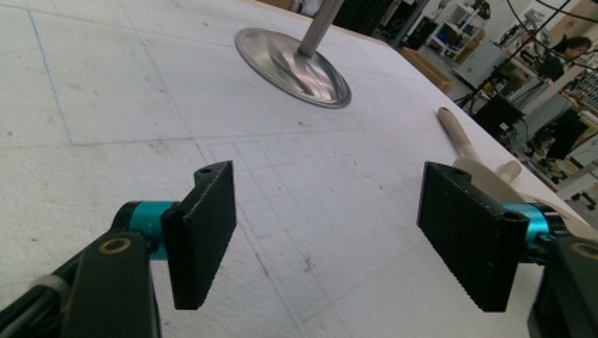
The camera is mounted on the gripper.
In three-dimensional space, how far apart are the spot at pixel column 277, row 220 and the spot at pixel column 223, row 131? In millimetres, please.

77 mm

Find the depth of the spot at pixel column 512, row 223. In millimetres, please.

65 mm

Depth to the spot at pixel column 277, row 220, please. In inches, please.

7.2 in

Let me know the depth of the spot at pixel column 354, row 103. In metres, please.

0.373 m

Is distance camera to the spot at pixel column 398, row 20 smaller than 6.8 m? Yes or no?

yes

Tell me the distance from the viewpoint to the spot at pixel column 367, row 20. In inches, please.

73.9 in

